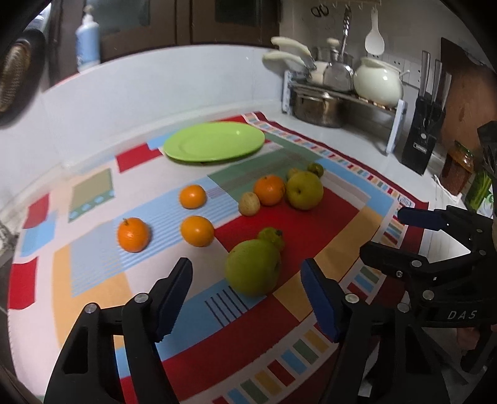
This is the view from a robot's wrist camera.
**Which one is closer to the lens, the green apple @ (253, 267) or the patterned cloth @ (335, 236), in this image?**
The green apple.

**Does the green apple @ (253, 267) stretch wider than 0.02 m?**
Yep.

